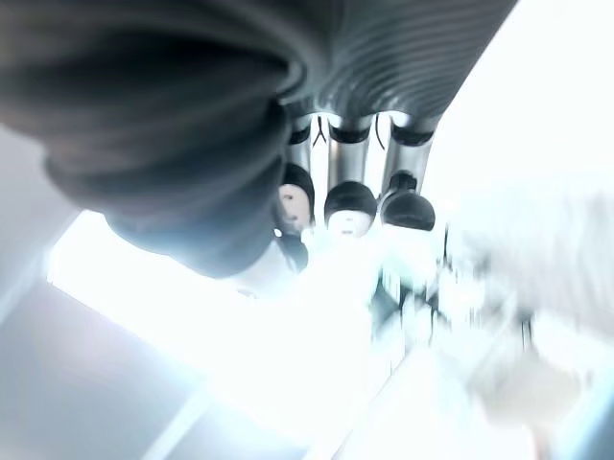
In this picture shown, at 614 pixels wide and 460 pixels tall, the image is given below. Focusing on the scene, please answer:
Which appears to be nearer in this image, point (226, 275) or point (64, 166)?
point (64, 166)

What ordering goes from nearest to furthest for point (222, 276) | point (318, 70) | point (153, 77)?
point (153, 77), point (318, 70), point (222, 276)

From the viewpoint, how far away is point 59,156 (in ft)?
0.18

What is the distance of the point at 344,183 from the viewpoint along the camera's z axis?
138 mm

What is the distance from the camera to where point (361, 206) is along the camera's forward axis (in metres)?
0.13

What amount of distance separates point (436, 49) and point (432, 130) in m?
0.05

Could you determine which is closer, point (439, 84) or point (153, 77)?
point (153, 77)

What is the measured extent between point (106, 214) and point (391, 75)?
8.0 centimetres

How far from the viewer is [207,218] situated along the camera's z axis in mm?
70

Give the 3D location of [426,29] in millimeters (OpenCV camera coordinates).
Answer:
(29, -48, 65)

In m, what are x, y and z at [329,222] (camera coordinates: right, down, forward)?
(0.014, -0.009, 0.137)

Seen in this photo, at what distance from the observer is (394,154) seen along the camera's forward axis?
0.427ft

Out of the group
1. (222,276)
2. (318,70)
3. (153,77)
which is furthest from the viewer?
(222,276)

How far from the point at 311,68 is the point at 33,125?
0.175ft

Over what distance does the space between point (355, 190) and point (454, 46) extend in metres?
0.07

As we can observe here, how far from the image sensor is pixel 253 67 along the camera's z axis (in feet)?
0.17

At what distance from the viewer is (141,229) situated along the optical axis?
2.69 inches

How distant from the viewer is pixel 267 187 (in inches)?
3.01

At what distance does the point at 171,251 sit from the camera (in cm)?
7.5

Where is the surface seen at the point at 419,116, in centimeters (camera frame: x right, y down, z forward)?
(4.2, -4.4, 10.2)

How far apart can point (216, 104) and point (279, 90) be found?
16 mm
